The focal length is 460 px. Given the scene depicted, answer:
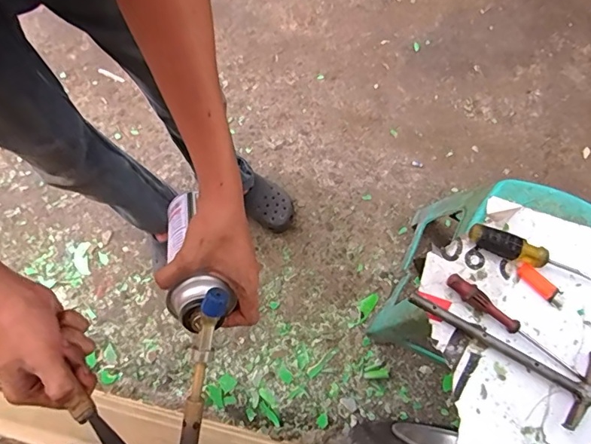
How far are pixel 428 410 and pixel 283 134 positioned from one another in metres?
0.75

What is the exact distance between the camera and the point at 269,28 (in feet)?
4.22

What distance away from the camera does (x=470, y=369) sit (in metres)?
0.59

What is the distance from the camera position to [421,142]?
118.3cm

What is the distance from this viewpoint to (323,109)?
1.22 meters

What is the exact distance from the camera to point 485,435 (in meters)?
0.56

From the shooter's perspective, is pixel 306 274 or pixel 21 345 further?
pixel 306 274

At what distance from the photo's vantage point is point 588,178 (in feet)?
3.70

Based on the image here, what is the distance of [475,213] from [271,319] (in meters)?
0.58

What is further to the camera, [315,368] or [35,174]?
[35,174]

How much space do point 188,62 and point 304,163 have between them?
0.81m

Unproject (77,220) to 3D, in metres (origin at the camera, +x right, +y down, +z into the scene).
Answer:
(-0.547, -0.004, 1.183)

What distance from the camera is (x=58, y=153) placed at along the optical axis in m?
0.69

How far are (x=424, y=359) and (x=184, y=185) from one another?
720 mm

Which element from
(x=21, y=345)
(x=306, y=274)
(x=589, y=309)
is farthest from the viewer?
(x=306, y=274)

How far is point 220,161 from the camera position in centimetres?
40.3

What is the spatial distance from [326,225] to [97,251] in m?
0.57

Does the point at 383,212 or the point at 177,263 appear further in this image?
the point at 383,212

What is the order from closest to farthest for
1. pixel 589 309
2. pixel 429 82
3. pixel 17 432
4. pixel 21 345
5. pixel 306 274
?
pixel 21 345, pixel 17 432, pixel 589 309, pixel 306 274, pixel 429 82

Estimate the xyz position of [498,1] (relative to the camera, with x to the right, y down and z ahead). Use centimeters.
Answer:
(57.4, -62.3, 127.7)

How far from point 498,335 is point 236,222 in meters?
0.40

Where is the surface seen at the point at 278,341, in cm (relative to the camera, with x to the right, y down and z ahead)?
(-3.9, 27.6, 107.0)

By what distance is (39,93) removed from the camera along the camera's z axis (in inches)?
25.14
